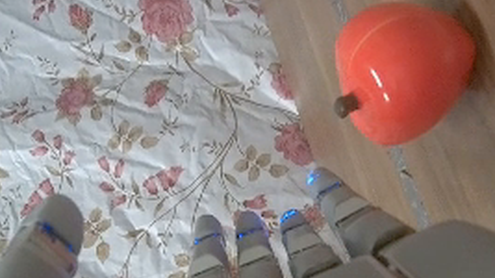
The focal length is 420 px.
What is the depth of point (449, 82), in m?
0.174
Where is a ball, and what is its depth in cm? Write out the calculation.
Pixel: (405, 69)
Edges: (343, 26), (451, 107)
Span in pixels = √((451 − 343)² + (107 − 26)²) = 135 px
True span ≈ 5.7 cm
Depth = focal length × true span / span in pixels = 420 × 5.7 / 135 = 17.7 cm
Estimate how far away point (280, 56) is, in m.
0.574
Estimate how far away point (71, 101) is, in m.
0.595
